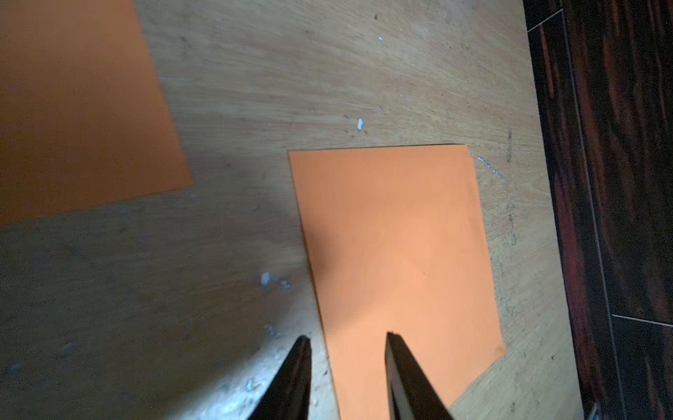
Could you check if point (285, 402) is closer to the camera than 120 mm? Yes.
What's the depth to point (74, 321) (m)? 0.082
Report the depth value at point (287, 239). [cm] 12.6
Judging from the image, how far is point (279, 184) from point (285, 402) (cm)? 9.0
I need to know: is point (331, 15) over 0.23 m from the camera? No.
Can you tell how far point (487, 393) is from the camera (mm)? 221
